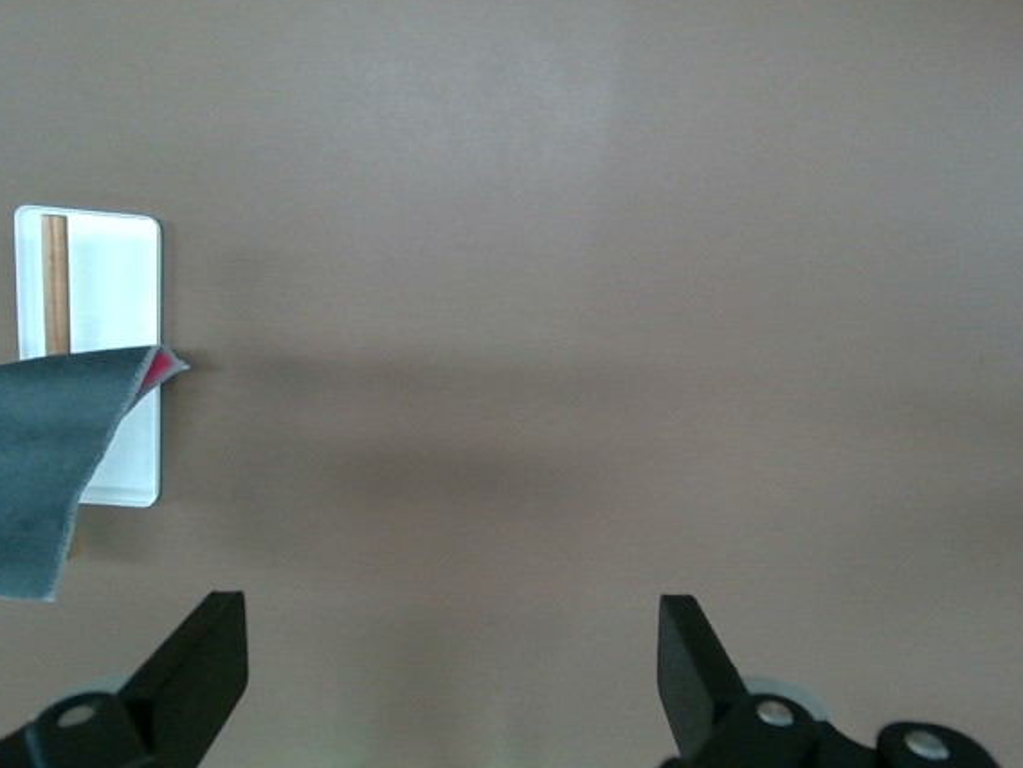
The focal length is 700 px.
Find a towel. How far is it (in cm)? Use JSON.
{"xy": [17, 435], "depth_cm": 43.4}
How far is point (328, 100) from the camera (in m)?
0.53
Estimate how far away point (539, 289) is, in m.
0.57
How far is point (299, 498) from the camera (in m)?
0.59
